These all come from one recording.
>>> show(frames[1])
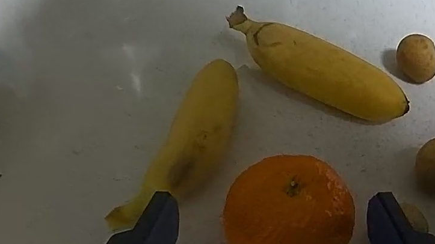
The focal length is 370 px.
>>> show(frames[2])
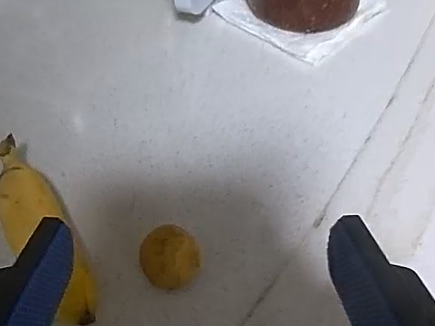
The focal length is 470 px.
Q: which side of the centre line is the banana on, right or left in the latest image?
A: Left.
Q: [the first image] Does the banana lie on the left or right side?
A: Right.
